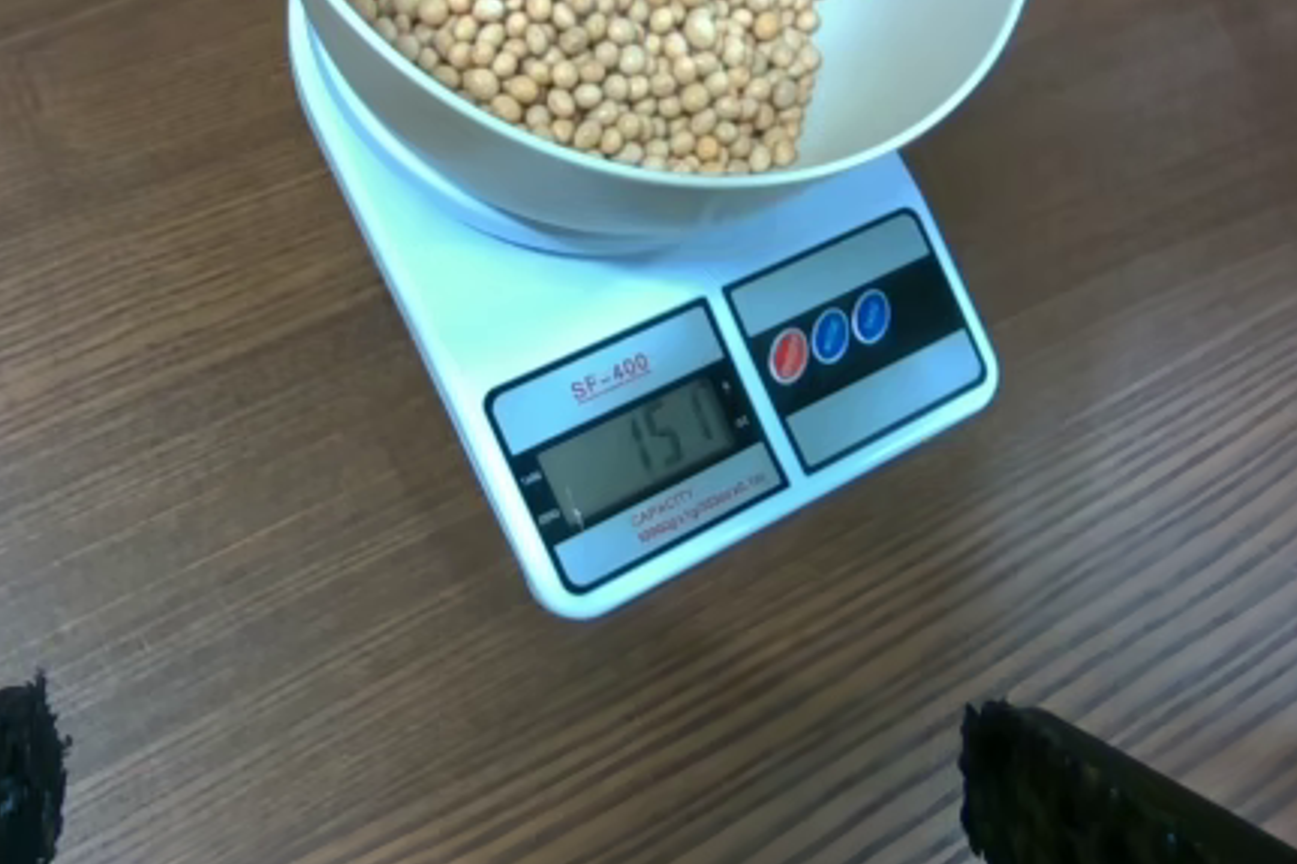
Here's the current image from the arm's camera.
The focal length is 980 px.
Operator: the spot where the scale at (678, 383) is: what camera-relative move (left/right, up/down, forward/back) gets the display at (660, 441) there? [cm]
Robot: Right: 0.5 centimetres, then up: 1.5 centimetres, then forward: 0.3 centimetres.
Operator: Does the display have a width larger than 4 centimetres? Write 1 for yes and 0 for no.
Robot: 0
